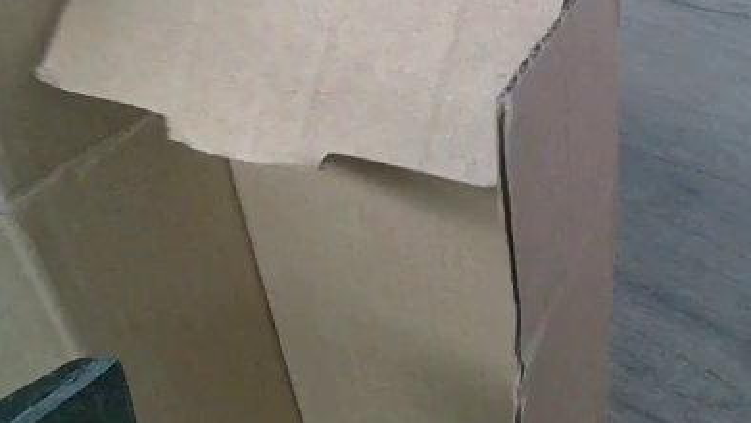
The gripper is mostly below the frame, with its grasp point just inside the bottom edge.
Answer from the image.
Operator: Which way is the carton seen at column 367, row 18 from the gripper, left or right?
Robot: Left.
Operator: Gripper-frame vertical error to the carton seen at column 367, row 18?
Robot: Up by 4 cm.
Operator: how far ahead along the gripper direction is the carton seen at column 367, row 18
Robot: 4 cm.
